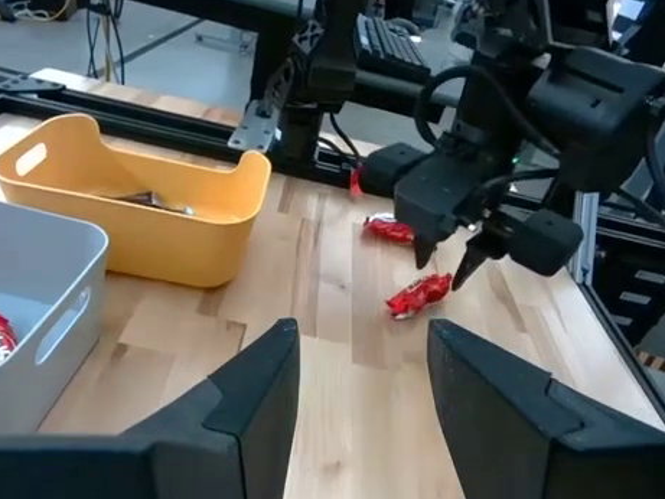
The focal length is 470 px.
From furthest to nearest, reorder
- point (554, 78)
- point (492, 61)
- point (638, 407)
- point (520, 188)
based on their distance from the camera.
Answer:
point (520, 188), point (638, 407), point (492, 61), point (554, 78)

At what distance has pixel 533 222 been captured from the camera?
1.173ft

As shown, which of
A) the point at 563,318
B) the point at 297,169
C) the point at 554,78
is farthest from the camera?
the point at 297,169

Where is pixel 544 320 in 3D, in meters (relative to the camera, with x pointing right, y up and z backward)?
(0.216, -0.073, -0.479)

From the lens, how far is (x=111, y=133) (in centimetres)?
58.3

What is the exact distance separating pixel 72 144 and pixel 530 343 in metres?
0.469

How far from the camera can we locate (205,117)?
673 millimetres

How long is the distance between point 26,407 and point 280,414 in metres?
0.235

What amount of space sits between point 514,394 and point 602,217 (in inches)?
28.33

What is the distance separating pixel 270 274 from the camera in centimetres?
43.6

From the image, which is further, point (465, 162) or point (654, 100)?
point (465, 162)

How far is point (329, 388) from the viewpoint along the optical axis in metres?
0.344

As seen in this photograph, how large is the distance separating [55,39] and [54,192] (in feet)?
12.562

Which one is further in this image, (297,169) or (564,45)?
(297,169)

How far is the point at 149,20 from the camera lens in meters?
3.841

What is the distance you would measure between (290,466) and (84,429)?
0.127 m

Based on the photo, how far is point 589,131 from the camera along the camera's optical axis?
27.0 cm

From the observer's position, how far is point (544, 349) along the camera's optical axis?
17.36 inches

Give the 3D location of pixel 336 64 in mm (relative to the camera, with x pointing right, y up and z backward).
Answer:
(4, 207, -526)

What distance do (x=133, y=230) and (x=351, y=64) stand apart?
317 millimetres

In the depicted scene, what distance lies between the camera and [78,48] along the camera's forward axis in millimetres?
3333

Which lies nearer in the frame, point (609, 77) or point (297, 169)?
point (609, 77)

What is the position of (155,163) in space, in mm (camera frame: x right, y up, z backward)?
(-176, 85, -461)
